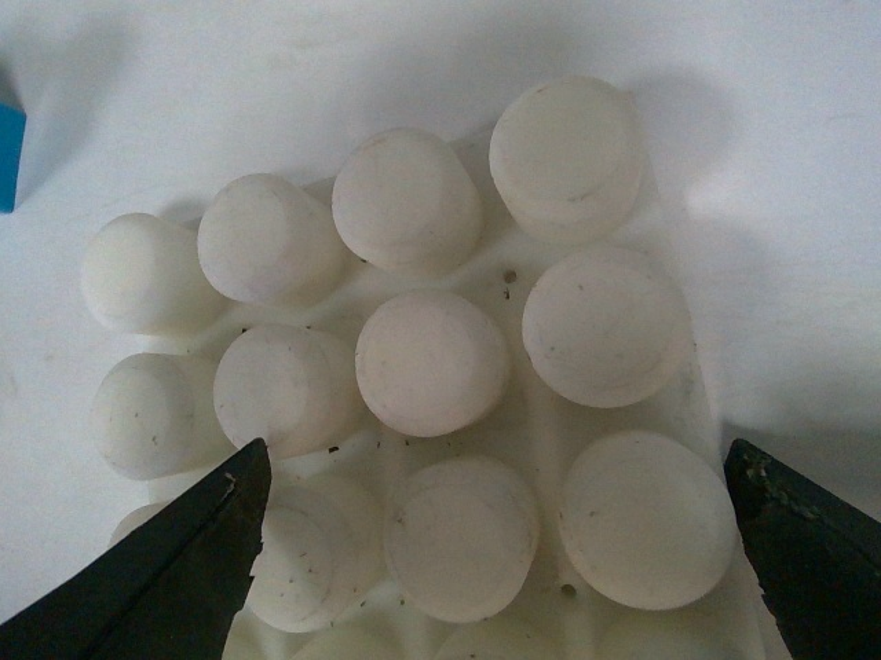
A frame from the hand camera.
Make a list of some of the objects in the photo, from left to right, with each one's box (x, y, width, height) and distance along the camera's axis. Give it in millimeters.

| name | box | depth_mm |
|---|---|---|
| blue block | [0, 104, 26, 109] | 168 |
| white silicone mold | [145, 133, 619, 527] | 106 |

